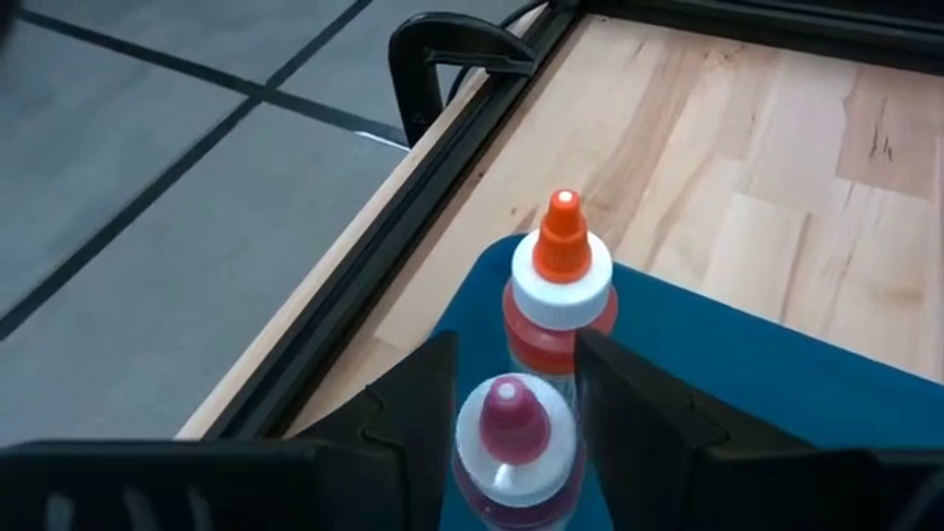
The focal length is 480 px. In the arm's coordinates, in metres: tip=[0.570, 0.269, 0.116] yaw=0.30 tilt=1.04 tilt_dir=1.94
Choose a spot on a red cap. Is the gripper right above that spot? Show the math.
Red cap: at (512, 422)
Where the gripper would land: (531, 484)
Offset right in the image: about -0.003 m
Offset up in the image: about -0.015 m (measured in the arm's xy plane; from this camera angle, the point appears above the landing spot)
Image right, in the arm's axes = (cos(yaw), sin(yaw)) = (cos(0.30), sin(0.30)) = (0.955, 0.296)
Image up, in the arm's axes = (-sin(yaw), cos(yaw)) = (-0.296, 0.955)
Move = offset right * image right + offset up * image up = -0.003 * (0.955, 0.296) + (-0.015) * (-0.296, 0.955) = (0.002, -0.015) m
Goal = tip + move = (0.570, 0.269) + (0.002, -0.015) = (0.572, 0.254) m
Length of the move = sqrt(0.002^2 + (-0.015)^2) = 0.015 m
Lined up (within 0.02 m)? 0.015 < 0.02, so yes
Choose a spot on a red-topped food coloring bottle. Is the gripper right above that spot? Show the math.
Red-topped food coloring bottle: at (558, 300)
Where the gripper would land: (531, 484)
Offset right in the image: about 0.011 m
Offset up in the image: about 0.016 m
Image right, in the arm's axes = (cos(yaw), sin(yaw)) = (cos(0.30), sin(0.30)) = (0.955, 0.296)
Image up, in the arm's axes = (-sin(yaw), cos(yaw)) = (-0.296, 0.955)
Move = offset right * image right + offset up * image up = 0.011 * (0.955, 0.296) + 0.016 * (-0.296, 0.955) = (0.006, 0.019) m
Goal = tip + move = (0.570, 0.269) + (0.006, 0.019) = (0.576, 0.288) m
Length of the move = sqrt(0.006^2 + 0.019^2) = 0.01992 m
Lined up (within 0.02 m)? 0.01992 < 0.02, so yes
